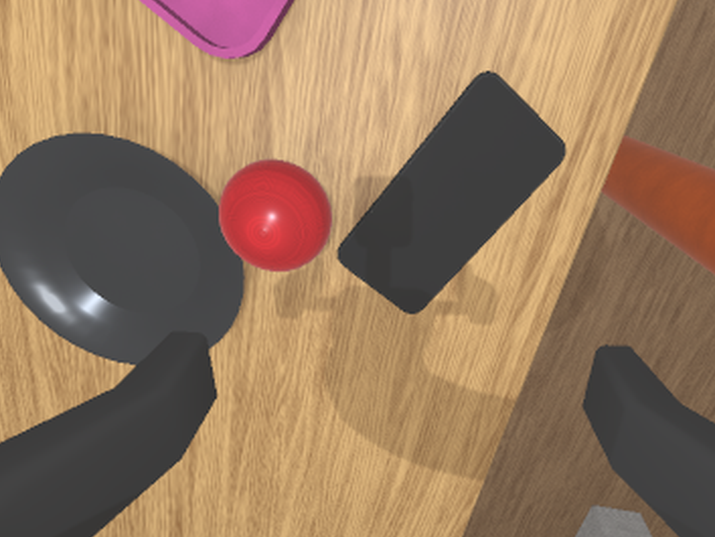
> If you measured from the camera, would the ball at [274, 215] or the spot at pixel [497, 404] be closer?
The ball at [274, 215]
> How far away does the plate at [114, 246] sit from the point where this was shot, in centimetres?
Around 38.2 cm
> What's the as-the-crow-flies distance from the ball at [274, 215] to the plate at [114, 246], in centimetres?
Around 14.7 cm
